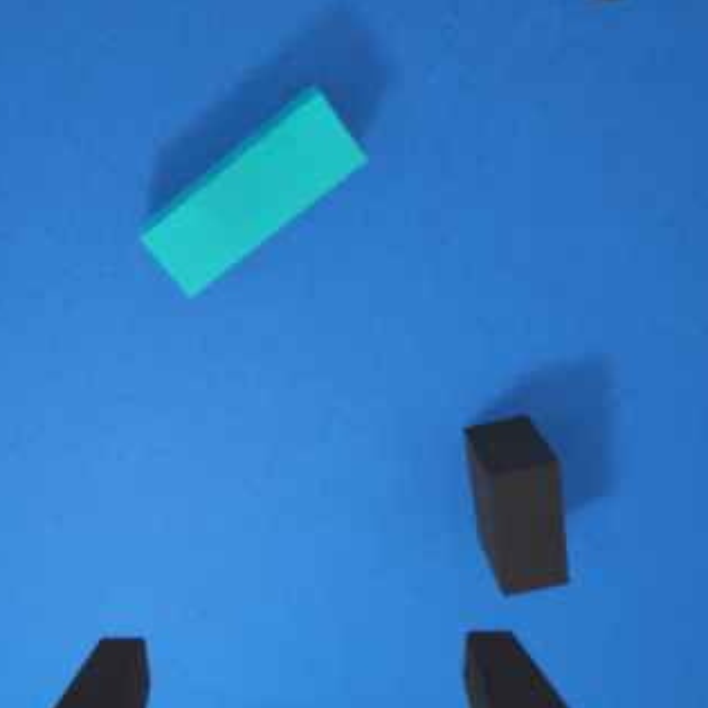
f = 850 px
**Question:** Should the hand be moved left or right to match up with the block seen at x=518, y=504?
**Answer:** right

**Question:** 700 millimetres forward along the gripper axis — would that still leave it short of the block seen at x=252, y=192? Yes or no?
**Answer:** no

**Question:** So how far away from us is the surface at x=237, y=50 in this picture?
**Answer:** 403 millimetres

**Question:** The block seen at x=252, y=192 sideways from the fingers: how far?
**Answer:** left: 20 millimetres

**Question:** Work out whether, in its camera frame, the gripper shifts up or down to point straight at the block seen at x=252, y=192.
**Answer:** up

